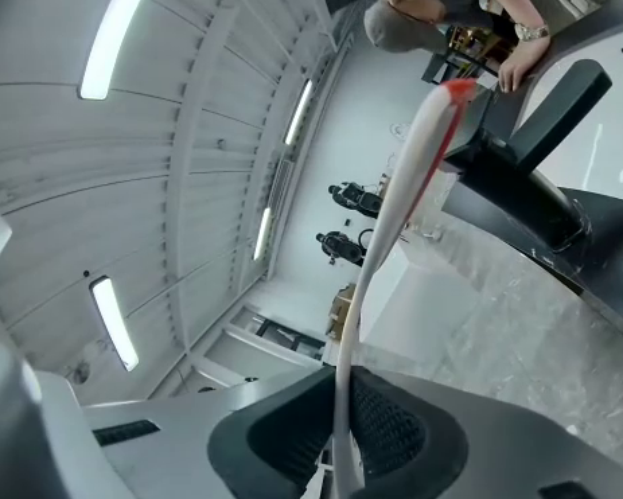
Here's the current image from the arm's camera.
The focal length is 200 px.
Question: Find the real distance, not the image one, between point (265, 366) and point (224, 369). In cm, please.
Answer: 80.8 cm.

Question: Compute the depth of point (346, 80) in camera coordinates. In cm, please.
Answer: 391.4 cm.

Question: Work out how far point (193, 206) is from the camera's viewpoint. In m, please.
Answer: 2.588 m.

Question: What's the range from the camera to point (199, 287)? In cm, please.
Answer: 329.5 cm.

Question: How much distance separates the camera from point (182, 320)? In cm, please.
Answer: 274.3 cm.

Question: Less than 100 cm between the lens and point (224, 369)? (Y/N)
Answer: N.

